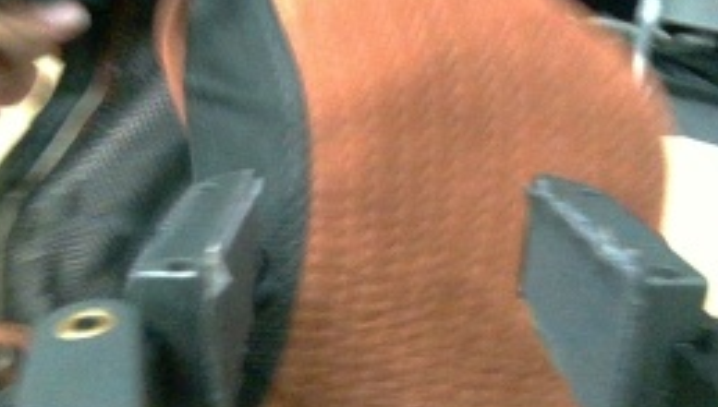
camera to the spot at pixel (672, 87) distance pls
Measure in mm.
About 1828 mm
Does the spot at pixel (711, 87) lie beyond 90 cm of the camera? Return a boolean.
True
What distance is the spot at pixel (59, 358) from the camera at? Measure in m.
About 0.063 m
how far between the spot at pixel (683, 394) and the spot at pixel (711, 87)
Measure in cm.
About 204.6 cm
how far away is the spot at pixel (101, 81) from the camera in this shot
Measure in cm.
About 21.9 cm
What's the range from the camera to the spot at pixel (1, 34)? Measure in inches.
About 8.3 in
